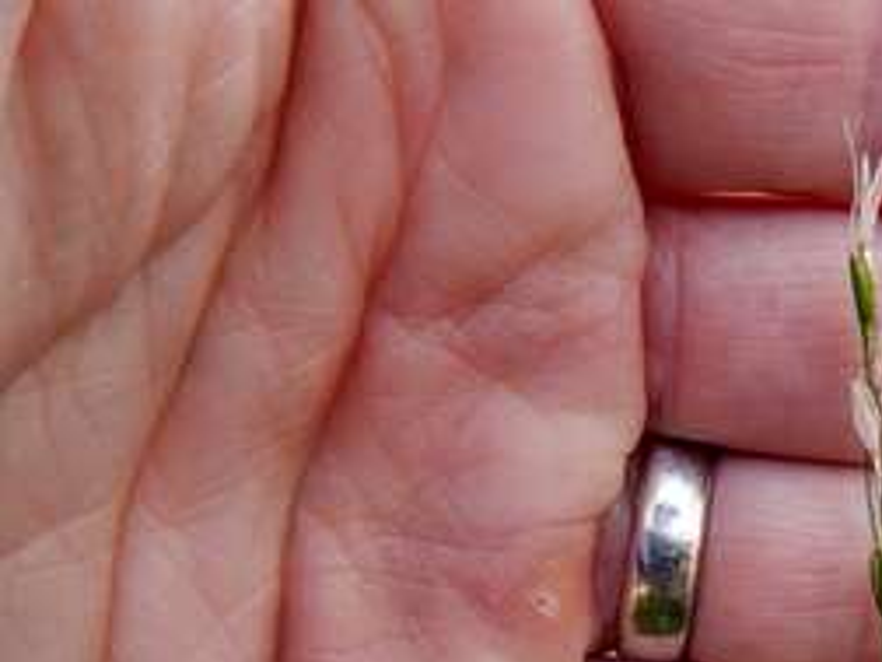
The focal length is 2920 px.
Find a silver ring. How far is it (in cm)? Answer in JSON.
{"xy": [663, 555], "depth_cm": 28.4}
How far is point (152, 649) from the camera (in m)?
0.268
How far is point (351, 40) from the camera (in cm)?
25.8
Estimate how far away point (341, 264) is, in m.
0.263
